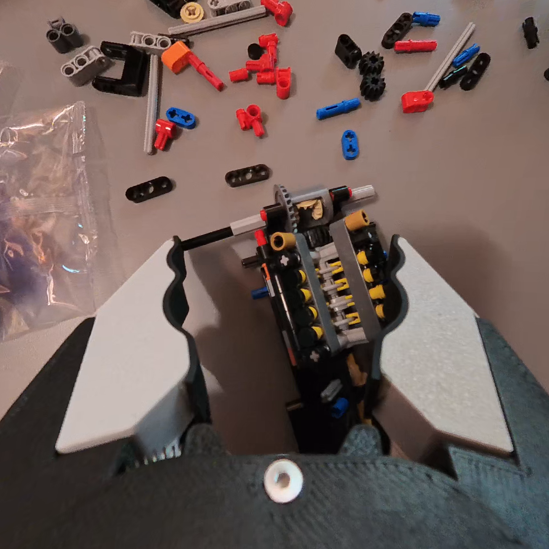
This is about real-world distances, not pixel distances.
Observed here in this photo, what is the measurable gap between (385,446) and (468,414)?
4.0cm

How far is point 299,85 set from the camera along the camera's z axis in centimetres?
16.9

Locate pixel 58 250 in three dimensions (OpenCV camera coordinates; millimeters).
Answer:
(-103, -12, 151)

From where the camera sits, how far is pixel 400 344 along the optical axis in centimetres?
7.7

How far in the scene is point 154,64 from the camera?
16.5 cm

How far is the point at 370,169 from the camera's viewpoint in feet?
0.539

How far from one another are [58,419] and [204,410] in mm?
83

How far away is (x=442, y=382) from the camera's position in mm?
68

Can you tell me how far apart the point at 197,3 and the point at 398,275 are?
190mm

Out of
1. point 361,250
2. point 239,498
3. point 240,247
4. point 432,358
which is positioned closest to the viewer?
point 239,498

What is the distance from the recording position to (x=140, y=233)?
0.527 feet

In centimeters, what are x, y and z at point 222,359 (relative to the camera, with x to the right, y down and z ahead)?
(-2.5, 4.2, 15.4)

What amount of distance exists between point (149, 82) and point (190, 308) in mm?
122

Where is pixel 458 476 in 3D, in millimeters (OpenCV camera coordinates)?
(32, 35, 53)

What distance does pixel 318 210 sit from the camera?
14.1 centimetres

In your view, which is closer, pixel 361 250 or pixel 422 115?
pixel 361 250

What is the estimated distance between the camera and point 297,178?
0.164m

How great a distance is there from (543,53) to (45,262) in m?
0.295

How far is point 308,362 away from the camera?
0.406 ft

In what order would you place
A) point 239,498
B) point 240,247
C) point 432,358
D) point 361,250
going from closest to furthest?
point 239,498
point 432,358
point 361,250
point 240,247

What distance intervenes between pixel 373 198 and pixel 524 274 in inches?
3.54

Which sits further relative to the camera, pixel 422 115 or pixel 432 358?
pixel 422 115
